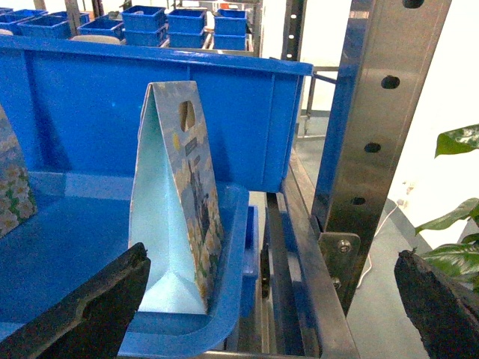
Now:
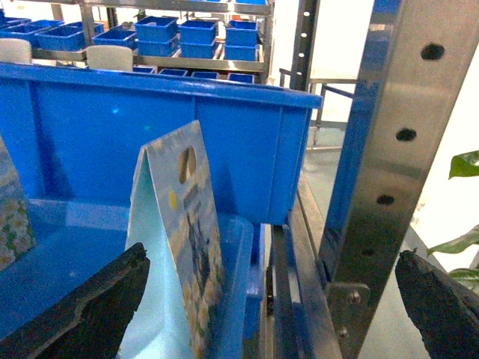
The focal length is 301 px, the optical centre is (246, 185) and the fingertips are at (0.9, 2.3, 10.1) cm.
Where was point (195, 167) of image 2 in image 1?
[194, 122]
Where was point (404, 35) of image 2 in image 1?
out of view
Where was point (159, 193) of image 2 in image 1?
[165, 129]
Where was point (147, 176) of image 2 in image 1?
[154, 110]
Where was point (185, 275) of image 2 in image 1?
[188, 213]
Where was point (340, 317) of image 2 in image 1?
[333, 266]
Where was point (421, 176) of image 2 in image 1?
[405, 125]
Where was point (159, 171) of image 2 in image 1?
[164, 110]
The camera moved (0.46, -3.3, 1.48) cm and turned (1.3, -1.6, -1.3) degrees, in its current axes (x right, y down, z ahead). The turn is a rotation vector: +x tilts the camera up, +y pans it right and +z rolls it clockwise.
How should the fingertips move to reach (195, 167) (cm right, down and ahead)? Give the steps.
In image 1: (194, 122)
Lens distortion: small
Corrected for the turn = (194, 122) rotated by (-1.3, 1.6, 1.3) degrees = (204, 128)
Shift in y = 128 - 167 = -39 px
Pixels from centre = 128 - 185 = -57 px
Depth = (focal length × move down - pixels from centre × move ahead) / shift = (301 × (-3.3) - (-57) × 1.48) / (-39) = (-993.3 - (-84.36)) / (-39) = -908.94 / (-39) = 23.3 cm
Right of the camera = (x - centre x) × depth / focal length = (195 - 246) × 23.3 / 301 = -3.9 cm
Down from the camera = (y - centre y) × depth / focal length = (167 - 185) × 23.3 / 301 = -1.4 cm
Offset = (right, down, depth) - fingertips = (-3.9, -1.4, 23.3) - (0.9, 2.3, 10.1) = (-4.8, -3.7, 13.2) cm
Between the fingers? no
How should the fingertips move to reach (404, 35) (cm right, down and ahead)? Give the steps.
In image 1: out of view, so can't triangulate
Depth ≈ 17.0 cm
Right of the camera = (x - centre x) × depth / focal length = (404 - 246) × 17.0 / 301 = 8.9 cm
Down from the camera = (y - centre y) × depth / focal length = (35 - 185) × 17.0 / 301 = -8.5 cm
Offset = (right, down, depth) - fingertips = (8.9, -8.5, 17.0) - (0.9, 2.3, 10.1) = (8.0, -10.8, 6.9) cm
Between the fingers? no
